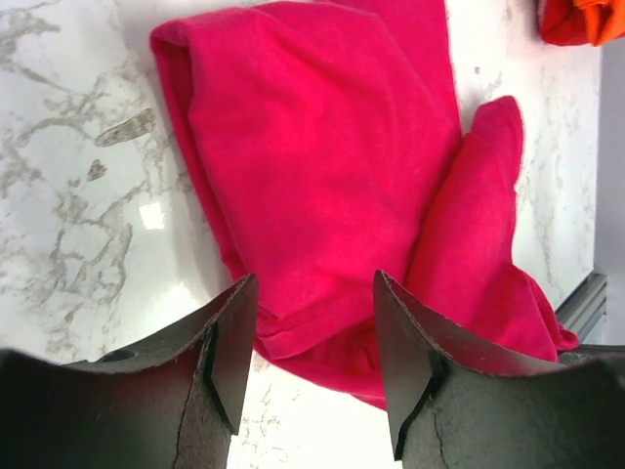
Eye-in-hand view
The picture puts the spot at pixel (129, 185) at a depth of 16 cm.
Checking the spot at pixel (243, 331) against the spot at pixel (272, 161), the one with less depth is the spot at pixel (243, 331).
Judging by eye, the spot at pixel (413, 195) is 25 cm from the camera.
Relative to the camera, the spot at pixel (226, 173) sits at a depth of 17 cm.
The spot at pixel (184, 433) lies at roughly 7 cm from the camera.
Straight-line distance, the spot at pixel (272, 161) to the spot at pixel (243, 331): 9 cm.
The spot at pixel (603, 117) is at a depth of 56 cm.
